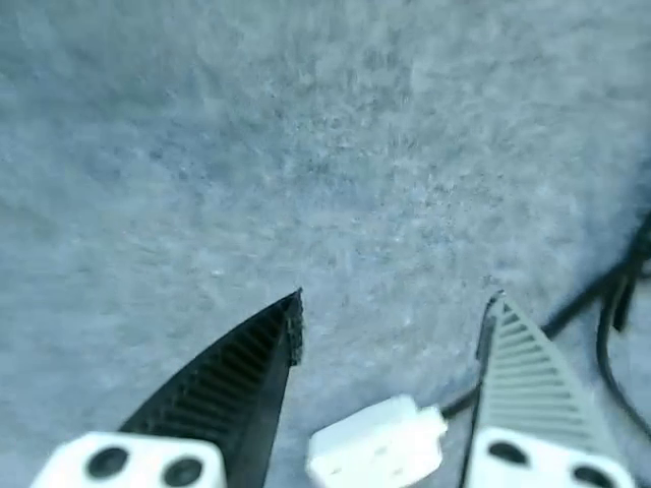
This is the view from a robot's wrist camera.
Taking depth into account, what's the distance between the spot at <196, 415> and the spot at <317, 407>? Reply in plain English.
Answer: A straight line from the spot at <196, 415> to the spot at <317, 407> would be 115mm long.
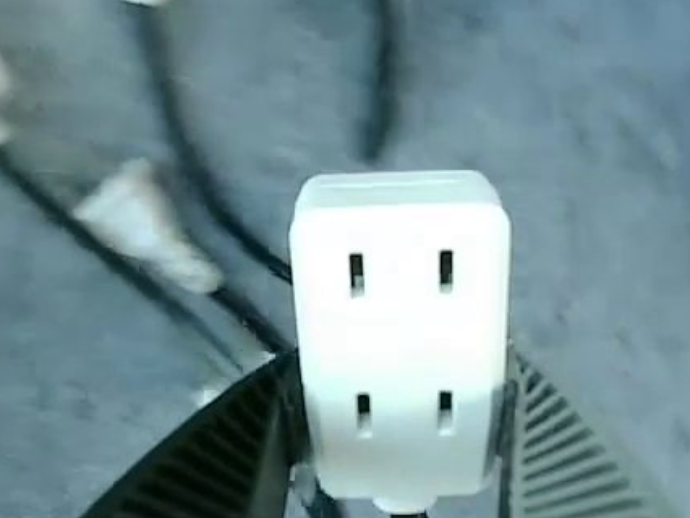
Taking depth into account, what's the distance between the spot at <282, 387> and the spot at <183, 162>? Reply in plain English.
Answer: A straight line from the spot at <282, 387> to the spot at <183, 162> would be 96mm long.
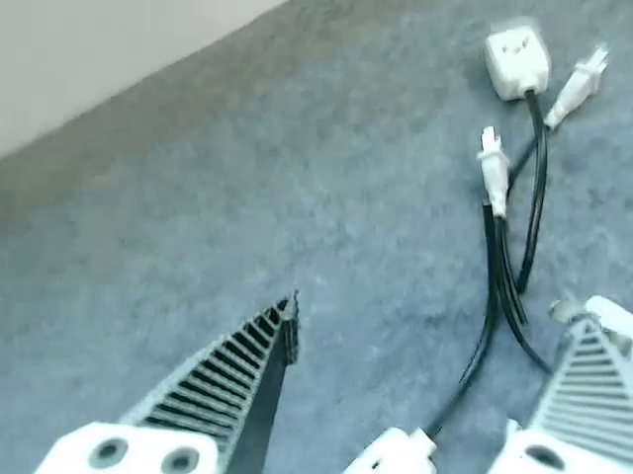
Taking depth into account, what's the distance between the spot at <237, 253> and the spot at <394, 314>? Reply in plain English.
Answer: A straight line from the spot at <237, 253> to the spot at <394, 314> would be 118mm long.
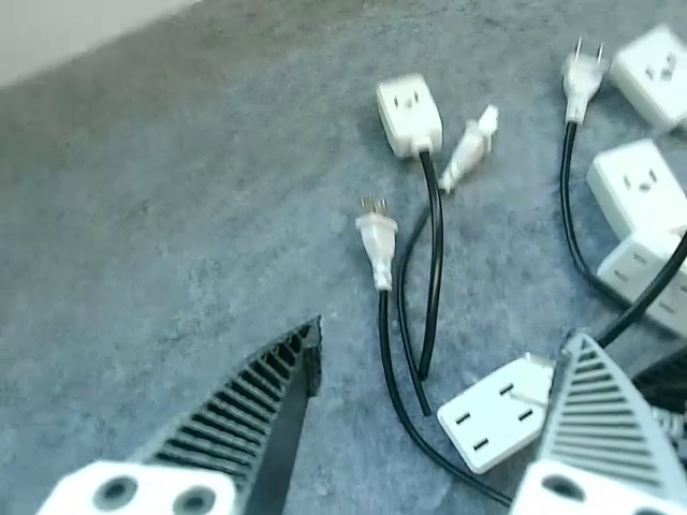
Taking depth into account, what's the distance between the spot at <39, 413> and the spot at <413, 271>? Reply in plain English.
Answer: A straight line from the spot at <39, 413> to the spot at <413, 271> would be 216mm long.
